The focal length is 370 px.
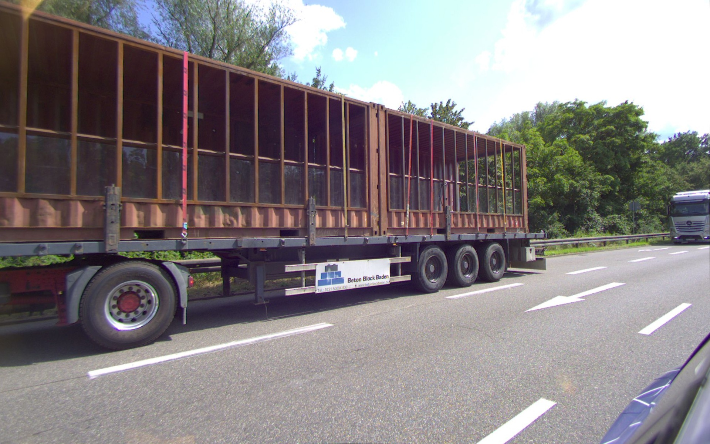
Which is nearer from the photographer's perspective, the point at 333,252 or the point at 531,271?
the point at 333,252

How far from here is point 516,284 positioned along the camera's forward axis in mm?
9024

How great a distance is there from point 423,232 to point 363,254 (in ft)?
4.84

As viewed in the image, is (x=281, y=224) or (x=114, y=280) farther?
(x=281, y=224)

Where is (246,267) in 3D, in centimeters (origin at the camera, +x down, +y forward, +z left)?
(87, 673, 191)

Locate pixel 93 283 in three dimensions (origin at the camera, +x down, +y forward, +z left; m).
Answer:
(0.75, 4.35, 3.04)

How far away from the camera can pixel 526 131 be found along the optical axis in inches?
1258

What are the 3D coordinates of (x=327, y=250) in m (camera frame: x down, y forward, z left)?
(0.62, 7.17, 0.45)

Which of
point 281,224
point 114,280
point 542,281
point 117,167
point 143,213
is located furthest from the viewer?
point 542,281

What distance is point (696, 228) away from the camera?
26.9 meters

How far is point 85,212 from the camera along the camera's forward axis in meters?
4.39

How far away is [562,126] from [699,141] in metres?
32.9

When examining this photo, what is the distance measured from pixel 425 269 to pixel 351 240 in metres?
2.18

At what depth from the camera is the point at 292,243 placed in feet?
19.8

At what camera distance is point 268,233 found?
5844 mm

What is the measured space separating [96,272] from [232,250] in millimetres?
1957

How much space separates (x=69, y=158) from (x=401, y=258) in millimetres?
6271

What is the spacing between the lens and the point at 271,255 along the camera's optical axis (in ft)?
20.9

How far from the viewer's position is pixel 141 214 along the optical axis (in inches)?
187

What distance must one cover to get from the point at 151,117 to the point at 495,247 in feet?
28.2

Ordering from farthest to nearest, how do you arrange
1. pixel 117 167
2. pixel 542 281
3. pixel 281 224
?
pixel 542 281 > pixel 117 167 > pixel 281 224

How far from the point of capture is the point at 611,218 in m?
32.5

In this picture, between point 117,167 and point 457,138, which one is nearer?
point 117,167
